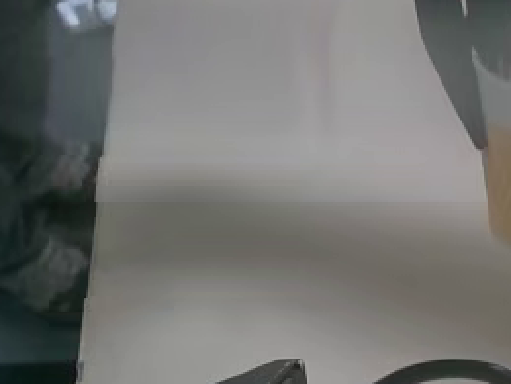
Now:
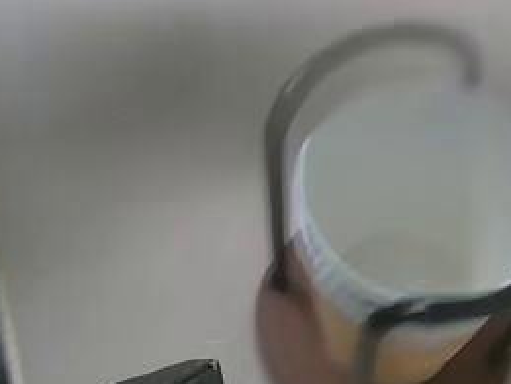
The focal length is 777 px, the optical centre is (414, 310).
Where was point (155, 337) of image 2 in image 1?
out of view
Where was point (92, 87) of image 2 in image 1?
[185, 326]
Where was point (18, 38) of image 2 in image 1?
[132, 272]
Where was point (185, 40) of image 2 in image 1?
[277, 292]
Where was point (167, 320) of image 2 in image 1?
out of view
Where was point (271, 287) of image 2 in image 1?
out of view
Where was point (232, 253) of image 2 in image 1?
out of view
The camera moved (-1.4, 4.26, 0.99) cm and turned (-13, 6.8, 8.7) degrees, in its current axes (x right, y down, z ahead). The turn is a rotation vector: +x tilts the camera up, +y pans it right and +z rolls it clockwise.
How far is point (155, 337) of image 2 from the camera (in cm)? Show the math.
In image 1: out of view, so can't triangulate
Depth ≈ 30.0 cm
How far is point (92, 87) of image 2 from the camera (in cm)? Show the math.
In image 1: (185, 326)
Lens distortion: small
Corrected for the turn = (185, 326) rotated by (13, -6.8, -8.7) degrees = (67, 189)
Disparity in y = 189 - 87 = 102 px
Pixels from centre = 189 - 310 = -121 px
Depth = (focal length · move down - pixels from centre · move ahead) / disparity = (777 · 4.26 - (-121) · 0.99) / 102 = (3310.02 - (-119.79)) / 102 = 3429.81 / 102 = 33.6 cm
